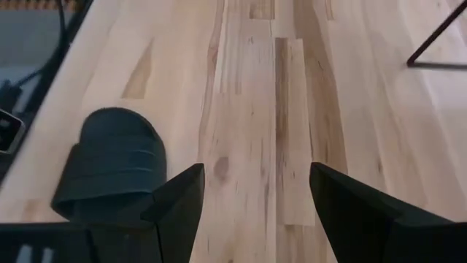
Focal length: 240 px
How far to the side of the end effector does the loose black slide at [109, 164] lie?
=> 13.5 cm to the left, more or less.
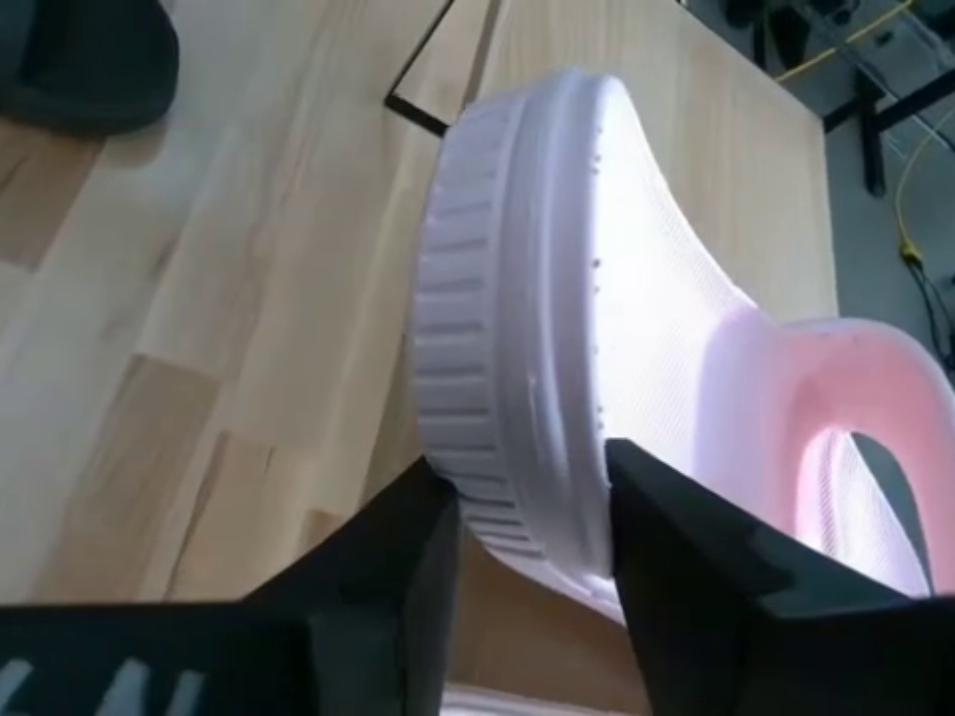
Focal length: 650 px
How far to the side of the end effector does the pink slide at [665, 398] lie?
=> 3.3 cm to the right, more or less.
